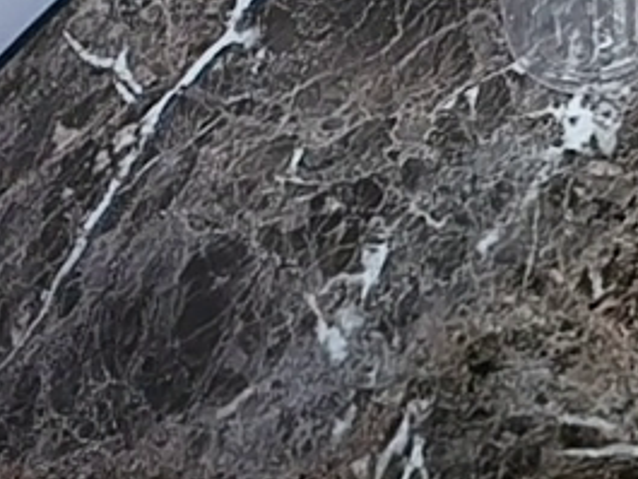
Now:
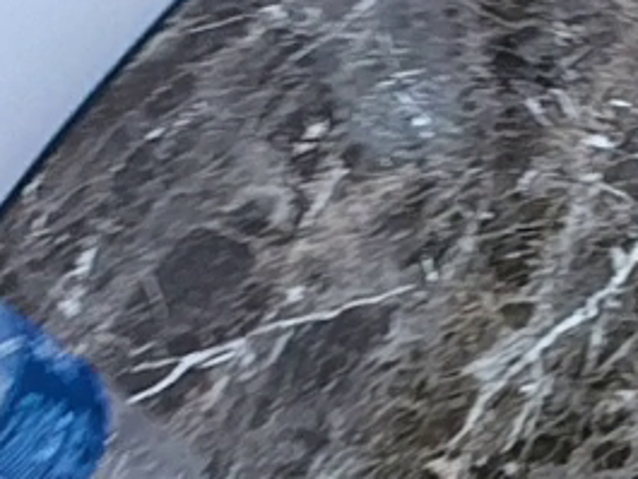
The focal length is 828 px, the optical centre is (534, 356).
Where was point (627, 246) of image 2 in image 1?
out of view
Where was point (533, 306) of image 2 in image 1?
out of view
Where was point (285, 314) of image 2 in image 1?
out of view
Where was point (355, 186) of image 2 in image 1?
out of view
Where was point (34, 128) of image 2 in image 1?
out of view
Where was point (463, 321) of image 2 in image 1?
out of view
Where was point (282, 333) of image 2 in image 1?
out of view
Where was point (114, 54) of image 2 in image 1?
out of view
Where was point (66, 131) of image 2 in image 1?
out of view
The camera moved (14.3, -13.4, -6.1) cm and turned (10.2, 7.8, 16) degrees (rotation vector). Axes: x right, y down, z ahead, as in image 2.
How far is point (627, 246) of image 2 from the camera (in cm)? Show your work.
Match in image 1: out of view, so can't triangulate
Depth by eye ≈ 41.9 cm
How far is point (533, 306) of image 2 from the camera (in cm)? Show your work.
Match in image 1: out of view, so can't triangulate
Depth by eye ≈ 40.8 cm
